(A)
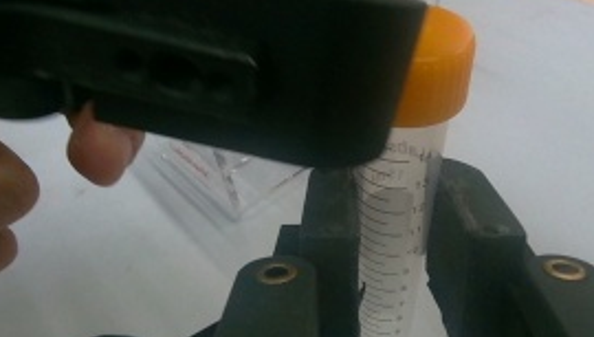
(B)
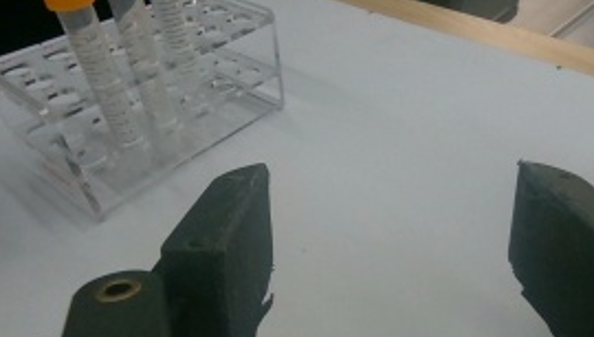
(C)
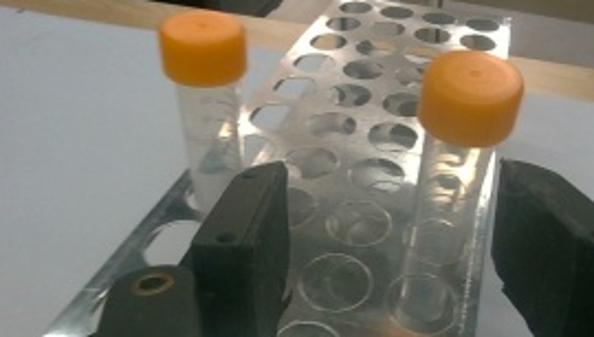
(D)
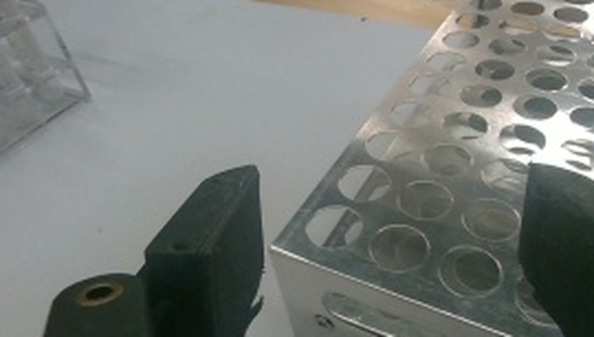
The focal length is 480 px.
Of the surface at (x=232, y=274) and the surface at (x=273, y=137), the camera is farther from the surface at (x=273, y=137).
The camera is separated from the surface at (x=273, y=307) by 226 mm.
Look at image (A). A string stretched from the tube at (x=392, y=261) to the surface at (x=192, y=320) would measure 139 mm.
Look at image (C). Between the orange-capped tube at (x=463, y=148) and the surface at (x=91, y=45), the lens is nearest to the orange-capped tube at (x=463, y=148).
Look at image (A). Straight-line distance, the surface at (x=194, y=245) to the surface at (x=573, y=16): 333 mm.
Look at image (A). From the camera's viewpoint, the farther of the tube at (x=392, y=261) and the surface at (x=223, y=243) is the surface at (x=223, y=243).
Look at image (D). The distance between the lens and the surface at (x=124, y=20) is 487 mm.
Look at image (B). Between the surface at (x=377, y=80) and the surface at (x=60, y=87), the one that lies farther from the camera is the surface at (x=377, y=80).
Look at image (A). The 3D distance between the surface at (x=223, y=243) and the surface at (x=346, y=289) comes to 169 mm.
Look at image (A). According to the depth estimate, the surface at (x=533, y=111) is 278 mm from the camera.
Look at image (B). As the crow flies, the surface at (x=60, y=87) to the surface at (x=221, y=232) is 232 mm.
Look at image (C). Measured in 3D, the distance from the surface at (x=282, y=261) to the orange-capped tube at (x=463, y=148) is 45 mm.
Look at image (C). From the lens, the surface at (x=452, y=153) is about 103 mm away.
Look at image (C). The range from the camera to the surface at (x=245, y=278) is 75 mm.
